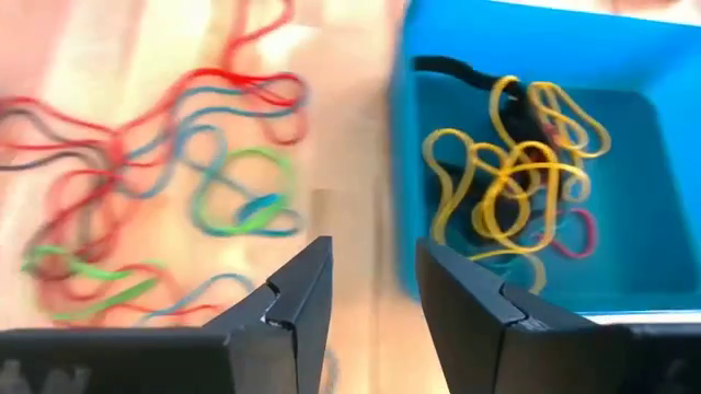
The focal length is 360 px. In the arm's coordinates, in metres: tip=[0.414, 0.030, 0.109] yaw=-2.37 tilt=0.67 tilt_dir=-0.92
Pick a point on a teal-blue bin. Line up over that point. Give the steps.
Teal-blue bin: pixel (621, 61)
Spot straight below the gripper: (345, 282)
Error right in the picture ≈ 0.210 m
Error up in the picture ≈ 0.166 m
Picture right, in the arm's axes = (cos(yaw), sin(yaw)) = (cos(-2.37), sin(-2.37)) = (-0.717, -0.697)
Picture up, in the arm's axes = (-sin(yaw), cos(yaw)) = (0.697, -0.717)
Move = error right × picture right + error up × picture up = 0.210 × (-0.717, -0.697) + 0.166 × (0.697, -0.717) = (-0.035, -0.265) m
New position = tip + move = (0.414, 0.030) + (-0.035, -0.265) = (0.379, -0.235) m
Distance to move = √((-0.035)² + (-0.265)²) = 0.267 m
Already lined up (within 0.02 m)? 0.267 ≥ 0.02, so no
